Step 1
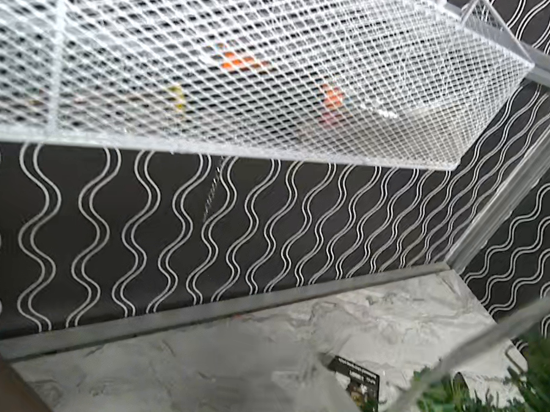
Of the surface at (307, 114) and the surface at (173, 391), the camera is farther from the surface at (173, 391).
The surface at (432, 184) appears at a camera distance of 25.3 inches.
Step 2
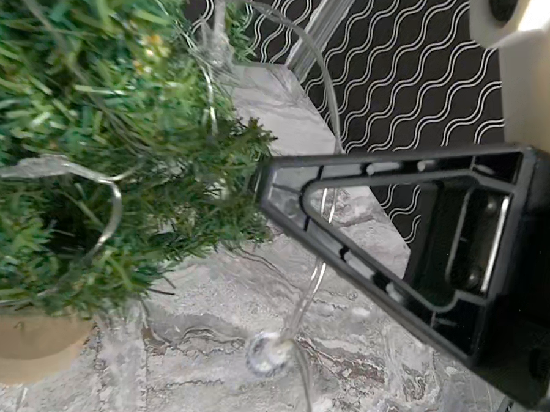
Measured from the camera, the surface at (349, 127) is 34.1 inches away.
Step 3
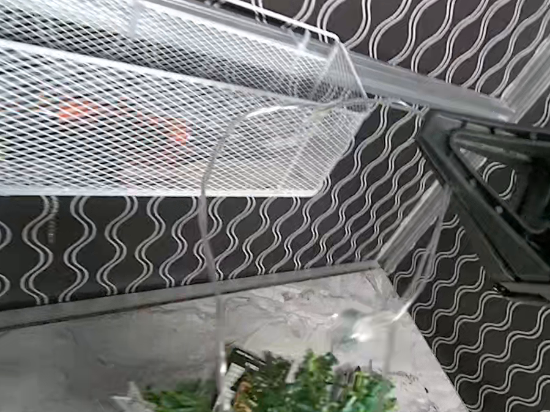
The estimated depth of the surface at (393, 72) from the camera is 20.1 inches.
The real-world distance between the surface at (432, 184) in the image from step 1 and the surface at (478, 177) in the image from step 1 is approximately 4.7 inches.
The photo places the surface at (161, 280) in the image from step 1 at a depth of 19.9 inches.
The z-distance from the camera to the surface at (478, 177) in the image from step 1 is 27.2 inches.
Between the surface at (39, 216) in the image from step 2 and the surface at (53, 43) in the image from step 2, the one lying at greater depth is the surface at (39, 216) in the image from step 2.
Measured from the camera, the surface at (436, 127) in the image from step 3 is 6.8 inches away.
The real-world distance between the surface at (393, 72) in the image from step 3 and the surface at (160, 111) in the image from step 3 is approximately 13.0 inches.
